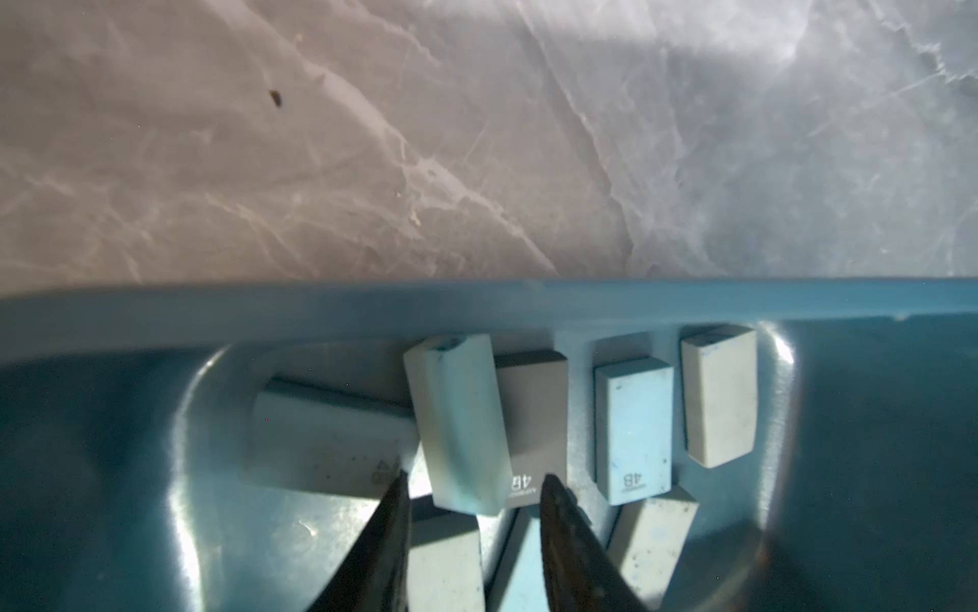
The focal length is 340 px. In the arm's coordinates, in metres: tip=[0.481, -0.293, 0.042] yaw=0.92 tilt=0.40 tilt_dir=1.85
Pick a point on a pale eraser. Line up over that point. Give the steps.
Pale eraser: at (455, 413)
Where the gripper would land: (477, 490)
Gap right in the picture ≈ -0.006 m
Gap up in the picture ≈ 0.023 m
Picture right, in the arm's axes = (cos(yaw), sin(yaw)) = (cos(0.92), sin(0.92)) = (0.606, 0.796)
Picture up, in the arm's axes = (-sin(yaw), cos(yaw)) = (-0.796, 0.606)
Move = gap right * picture right + gap up * picture up = -0.006 * (0.606, 0.796) + 0.023 * (-0.796, 0.606) = (-0.022, 0.009) m
New position = tip + move = (0.481, -0.293) + (-0.022, 0.009) = (0.459, -0.284) m
Distance to move = sqrt((-0.022)^2 + 0.009^2) = 0.024 m
Lined up before moving (within 0.02 m)? 0.024 >= 0.02, so no
